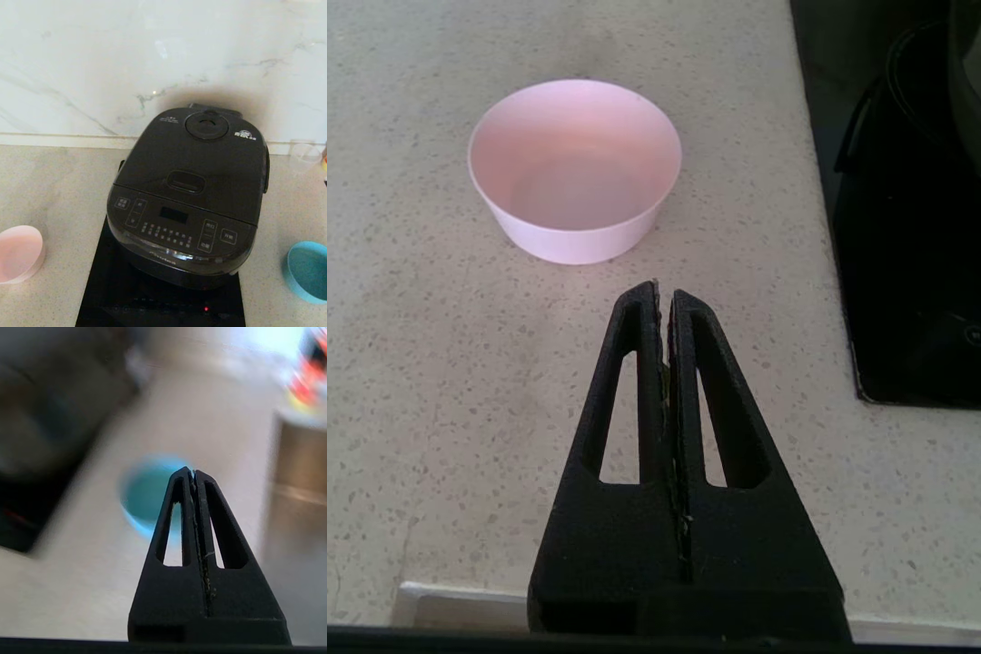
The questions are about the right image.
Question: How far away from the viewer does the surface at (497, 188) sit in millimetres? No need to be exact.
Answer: 357

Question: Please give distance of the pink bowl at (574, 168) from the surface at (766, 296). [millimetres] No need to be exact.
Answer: 149

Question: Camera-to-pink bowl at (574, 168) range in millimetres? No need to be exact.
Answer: 386

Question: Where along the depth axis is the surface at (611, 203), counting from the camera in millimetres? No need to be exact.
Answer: 374

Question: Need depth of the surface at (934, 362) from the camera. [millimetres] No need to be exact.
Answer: 334

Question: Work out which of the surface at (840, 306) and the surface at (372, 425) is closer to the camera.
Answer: surface at (372, 425)

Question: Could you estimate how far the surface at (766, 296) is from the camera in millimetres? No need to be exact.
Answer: 356

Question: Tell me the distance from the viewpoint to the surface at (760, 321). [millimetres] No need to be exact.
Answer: 346

